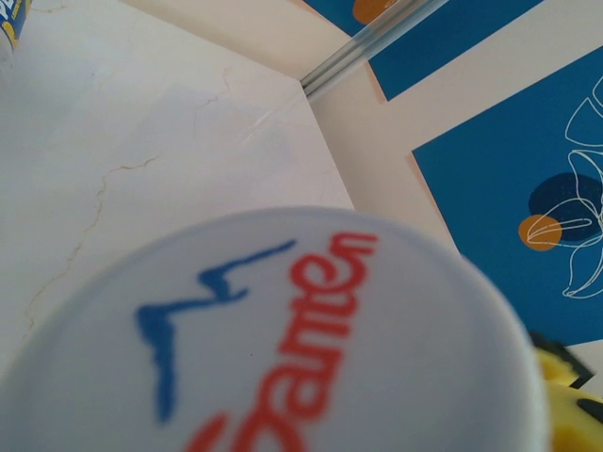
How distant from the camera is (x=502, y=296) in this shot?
0.651 meters

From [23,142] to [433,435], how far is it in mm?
346

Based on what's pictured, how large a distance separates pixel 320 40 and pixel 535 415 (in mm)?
731

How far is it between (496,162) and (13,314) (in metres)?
0.683

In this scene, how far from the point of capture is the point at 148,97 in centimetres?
41.1

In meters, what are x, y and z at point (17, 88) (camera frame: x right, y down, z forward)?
(-0.233, -0.113, 0.301)

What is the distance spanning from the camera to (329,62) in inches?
29.93

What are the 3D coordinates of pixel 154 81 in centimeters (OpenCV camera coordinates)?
(-17.2, -16.8, 42.9)

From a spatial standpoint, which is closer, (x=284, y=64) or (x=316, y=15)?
(x=316, y=15)

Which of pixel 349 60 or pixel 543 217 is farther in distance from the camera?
pixel 349 60

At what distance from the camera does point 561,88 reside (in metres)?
0.585

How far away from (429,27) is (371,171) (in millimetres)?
285

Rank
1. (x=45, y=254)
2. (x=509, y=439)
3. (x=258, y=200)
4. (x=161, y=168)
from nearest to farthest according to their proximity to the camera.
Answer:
(x=509, y=439) → (x=45, y=254) → (x=161, y=168) → (x=258, y=200)

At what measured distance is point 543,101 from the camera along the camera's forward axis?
1.965 ft

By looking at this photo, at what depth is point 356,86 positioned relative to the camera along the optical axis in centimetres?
76.8

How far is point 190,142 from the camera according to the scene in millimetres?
435

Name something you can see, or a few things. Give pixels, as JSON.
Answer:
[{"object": "white cap", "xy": [283, 348]}]

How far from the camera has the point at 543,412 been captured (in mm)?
60
